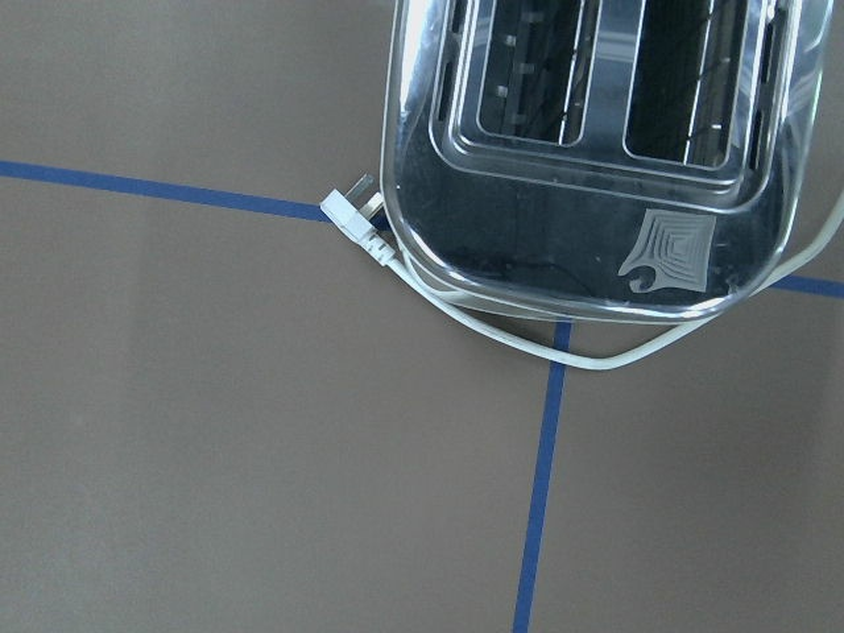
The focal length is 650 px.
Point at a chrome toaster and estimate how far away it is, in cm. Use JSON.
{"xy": [594, 147], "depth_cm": 22.0}
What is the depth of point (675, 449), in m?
0.409
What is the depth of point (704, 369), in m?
0.411
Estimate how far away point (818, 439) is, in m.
0.412
